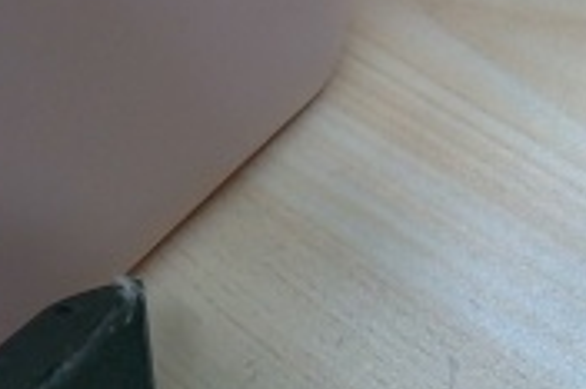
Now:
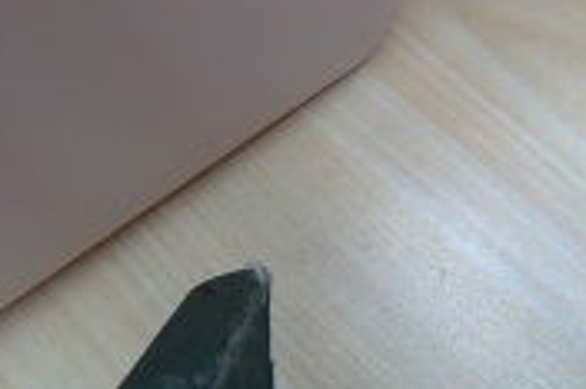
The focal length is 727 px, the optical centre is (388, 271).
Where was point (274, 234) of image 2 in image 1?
[210, 344]
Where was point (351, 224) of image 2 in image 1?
[315, 312]
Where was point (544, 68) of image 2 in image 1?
[544, 57]
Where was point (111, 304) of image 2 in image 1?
out of view
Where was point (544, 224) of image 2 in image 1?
[583, 269]
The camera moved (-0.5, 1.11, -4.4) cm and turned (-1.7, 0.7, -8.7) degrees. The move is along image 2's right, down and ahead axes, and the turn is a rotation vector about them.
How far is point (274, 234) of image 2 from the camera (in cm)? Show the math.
Same point in image 1: (210, 344)
Lens distortion: small
With the camera's turn undone = (210, 344) rotated by (1.7, -0.7, 8.7) degrees = (194, 294)
Shift in x = 194 − 274 = -80 px
Pixels from centre = 194 − 388 = -194 px
Depth = (focal length × move right − pixels from centre × move ahead) / shift = (727 × (-0.5) − (-194) × (-4.4)) / (-80) = (-363.5 − 853.6) / (-80) = -1217.1 / (-80) = 15.2 cm
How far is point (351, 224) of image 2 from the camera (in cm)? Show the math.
Same point in image 1: (315, 312)
Lens distortion: small
With the camera's turn undone = (315, 312) rotated by (1.7, -0.7, 8.7) degrees = (302, 278)
Shift in y = 278 − 224 = 54 px
Pixels from centre = 278 − 271 = 7 px
Depth = (focal length × move down − pixels from centre × move ahead) / shift = (727 × 1.11 − 7 × (-4.4)) / 54 = (806.97 − (-30.8)) / 54 = 837.77 / 54 = 15.5 cm
